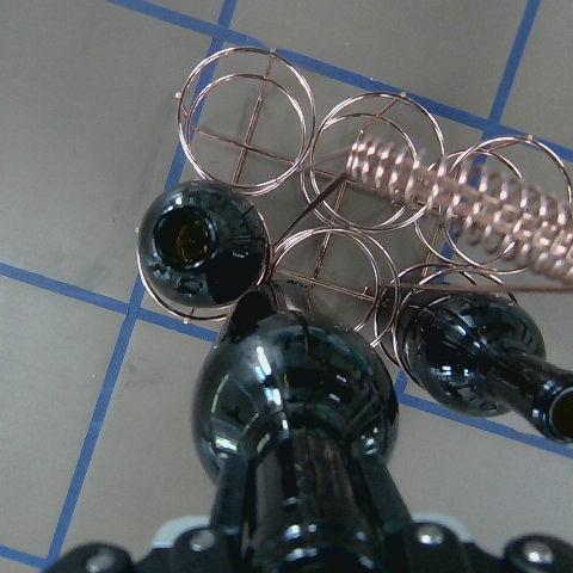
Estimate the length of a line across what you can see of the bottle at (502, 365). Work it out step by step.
Actual size ≈ 6.0 cm
Edge pixels: (488, 414), (520, 308)
Apparent size = √((520 - 488)² + (414 - 308)²) = 111 px
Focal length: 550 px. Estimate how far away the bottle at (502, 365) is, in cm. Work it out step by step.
Depth = focal length × actual size / apparent size = 550 × 6.0 / 111 = 29.7 cm
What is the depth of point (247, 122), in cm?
45.2
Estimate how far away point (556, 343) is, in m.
0.473
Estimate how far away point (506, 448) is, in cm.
48.1
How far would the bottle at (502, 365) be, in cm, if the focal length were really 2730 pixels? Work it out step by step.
Depth = focal length × actual size / apparent size = 2730 × 6.0 / 111 = 147.6 cm
